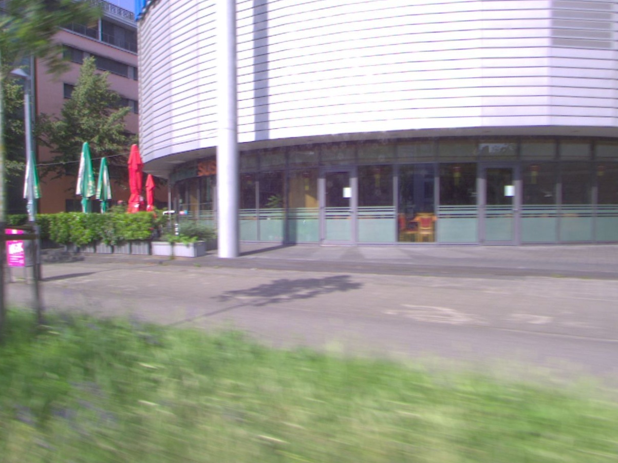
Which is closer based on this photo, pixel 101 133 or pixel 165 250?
pixel 165 250

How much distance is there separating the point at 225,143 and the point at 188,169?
7402 mm

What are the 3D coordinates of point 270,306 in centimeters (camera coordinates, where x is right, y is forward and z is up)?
(-60, 782, -112)

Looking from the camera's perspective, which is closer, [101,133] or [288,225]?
[288,225]

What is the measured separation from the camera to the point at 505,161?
15.7 m

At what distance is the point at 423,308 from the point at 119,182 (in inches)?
1642

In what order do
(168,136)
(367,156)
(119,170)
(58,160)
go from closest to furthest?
(367,156) → (168,136) → (58,160) → (119,170)

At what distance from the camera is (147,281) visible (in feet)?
35.2

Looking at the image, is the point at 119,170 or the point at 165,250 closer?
the point at 165,250

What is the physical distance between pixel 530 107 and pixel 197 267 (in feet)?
33.1

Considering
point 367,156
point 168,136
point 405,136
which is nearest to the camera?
point 405,136

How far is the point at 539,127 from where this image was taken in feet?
46.4

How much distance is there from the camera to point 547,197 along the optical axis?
81.2 feet

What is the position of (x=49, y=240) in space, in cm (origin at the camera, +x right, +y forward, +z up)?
(-1040, 1980, -36)

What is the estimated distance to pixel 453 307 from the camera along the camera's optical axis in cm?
754

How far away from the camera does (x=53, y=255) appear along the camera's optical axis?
1723 cm

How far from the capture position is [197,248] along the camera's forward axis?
585 inches

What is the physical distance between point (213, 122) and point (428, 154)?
7.23 meters

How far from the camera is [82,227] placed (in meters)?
16.7

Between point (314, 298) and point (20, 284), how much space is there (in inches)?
268

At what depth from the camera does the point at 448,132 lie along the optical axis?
14876mm

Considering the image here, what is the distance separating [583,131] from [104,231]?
15.0 meters

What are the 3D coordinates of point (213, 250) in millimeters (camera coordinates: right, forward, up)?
(-3113, 16266, -605)
